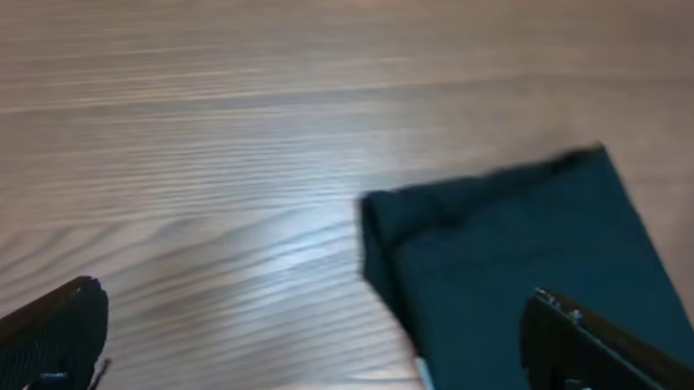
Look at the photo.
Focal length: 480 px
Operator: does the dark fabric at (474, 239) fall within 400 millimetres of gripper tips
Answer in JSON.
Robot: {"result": true}
